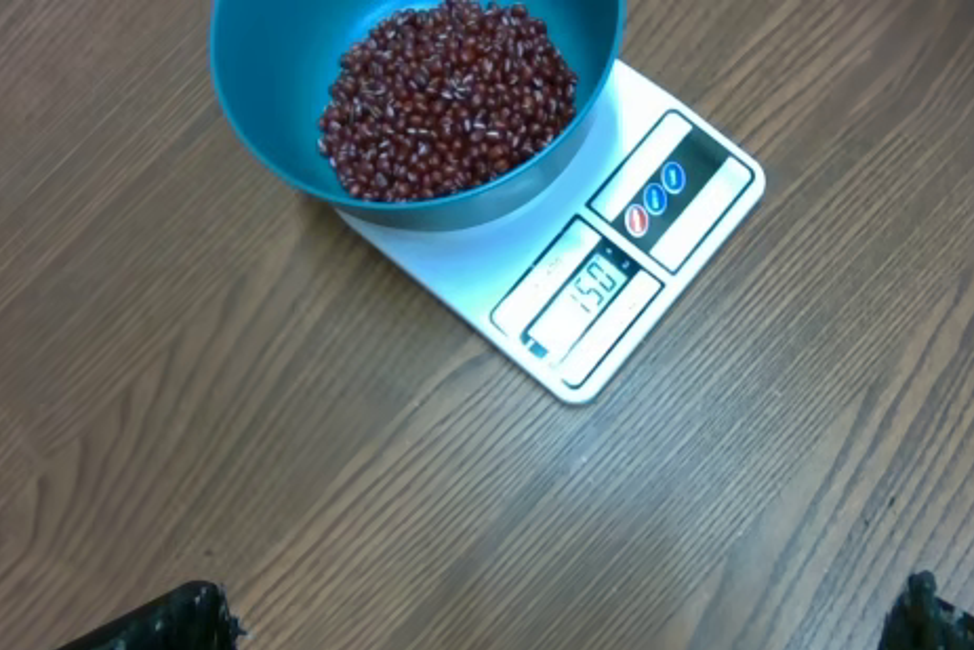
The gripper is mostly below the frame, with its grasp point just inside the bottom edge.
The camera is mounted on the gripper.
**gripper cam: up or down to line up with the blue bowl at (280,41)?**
up

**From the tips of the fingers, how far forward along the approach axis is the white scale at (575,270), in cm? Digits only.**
24.7

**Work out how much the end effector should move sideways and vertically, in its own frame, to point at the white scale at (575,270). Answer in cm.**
right by 0.4 / down by 2.4

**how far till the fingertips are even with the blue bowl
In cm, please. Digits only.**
26.6

